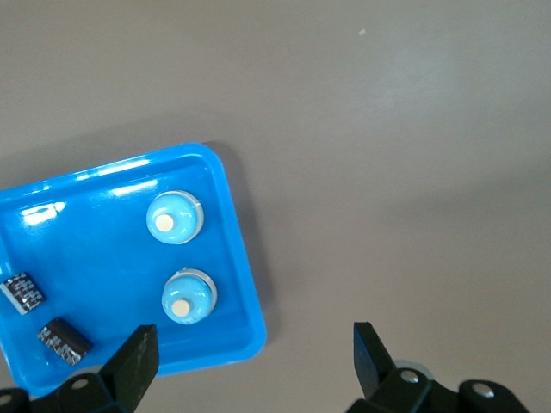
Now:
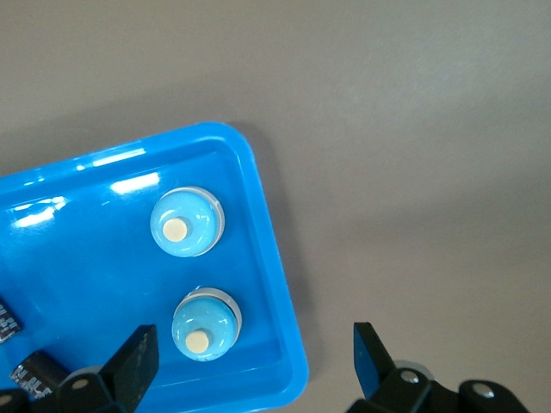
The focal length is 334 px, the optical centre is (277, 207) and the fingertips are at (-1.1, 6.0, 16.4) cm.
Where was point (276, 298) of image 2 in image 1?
[241, 276]
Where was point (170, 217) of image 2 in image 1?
[161, 213]
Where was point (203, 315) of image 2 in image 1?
[186, 289]
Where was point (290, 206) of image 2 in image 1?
[254, 206]
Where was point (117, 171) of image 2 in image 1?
[115, 179]
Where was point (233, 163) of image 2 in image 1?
[209, 174]
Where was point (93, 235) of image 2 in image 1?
[99, 228]
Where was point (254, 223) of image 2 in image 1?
[224, 220]
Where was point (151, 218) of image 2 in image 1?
[147, 214]
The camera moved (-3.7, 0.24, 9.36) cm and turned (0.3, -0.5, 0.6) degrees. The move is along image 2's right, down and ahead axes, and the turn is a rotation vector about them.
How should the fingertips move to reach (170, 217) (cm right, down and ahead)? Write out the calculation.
Match in image 1: (161, 213)
Lens distortion: small
With the camera's turn undone = (161, 213) rotated by (-0.3, 0.5, -0.6) degrees = (164, 216)
Parallax in x = 164 - 170 = -6 px, too small to triangulate
Estimated depth: about 27.4 cm
Right of the camera = (x - centre x) * depth / focal length = (170 - 277) * 27.4 / 334 = -8.8 cm
Down from the camera = (y - centre y) * depth / focal length = (217 - 207) * 27.4 / 334 = 0.8 cm
Offset = (right, down, depth) - fingertips = (-8.8, 0.8, 27.4) - (-1.1, 6.0, 16.4) = (-7.7, -5.2, 11.0) cm
Is that point where the fingertips would close? no
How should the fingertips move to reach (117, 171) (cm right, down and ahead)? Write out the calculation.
Match in image 1: (115, 179)
Lens distortion: small, but the shift is too small to rely on once the turn is undone
Estimated depth: about 29.9 cm
Right of the camera = (x - centre x) * depth / focal length = (117 - 277) * 29.9 / 334 = -14.3 cm
Down from the camera = (y - centre y) * depth / focal length = (171 - 207) * 29.9 / 334 = -3.2 cm
Offset = (right, down, depth) - fingertips = (-14.3, -3.2, 29.9) - (-1.1, 6.0, 16.4) = (-13.2, -9.2, 13.5) cm
Is that point where the fingertips would close? no
